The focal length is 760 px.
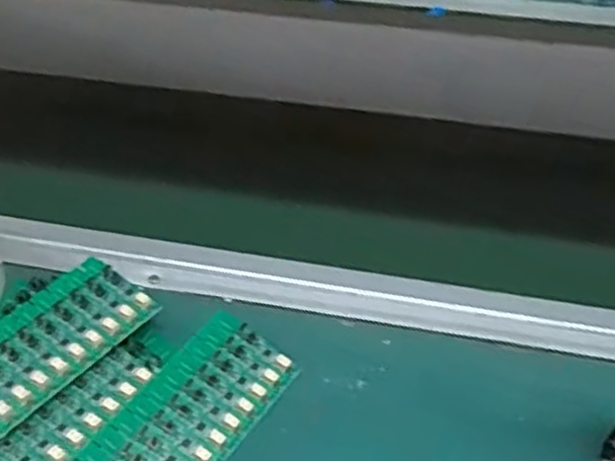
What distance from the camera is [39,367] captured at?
1.357ft

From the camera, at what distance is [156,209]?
2.526 ft

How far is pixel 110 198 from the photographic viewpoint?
73.7 cm

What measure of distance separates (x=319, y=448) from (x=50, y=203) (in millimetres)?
399

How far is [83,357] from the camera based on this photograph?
16.77 inches

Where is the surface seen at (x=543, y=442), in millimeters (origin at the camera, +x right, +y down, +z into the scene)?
(132, 124, 456)

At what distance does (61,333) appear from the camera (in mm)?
435

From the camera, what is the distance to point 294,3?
0.833 meters

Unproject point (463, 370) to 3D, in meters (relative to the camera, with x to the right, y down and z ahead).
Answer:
(0.093, 0.089, 0.488)

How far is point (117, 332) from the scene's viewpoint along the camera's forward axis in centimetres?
44.4

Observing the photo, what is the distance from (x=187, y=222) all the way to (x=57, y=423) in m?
0.411

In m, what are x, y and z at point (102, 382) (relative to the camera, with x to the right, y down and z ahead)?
(-0.121, 0.089, 0.427)

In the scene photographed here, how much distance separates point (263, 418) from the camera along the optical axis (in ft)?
1.437

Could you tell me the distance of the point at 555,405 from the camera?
472 millimetres
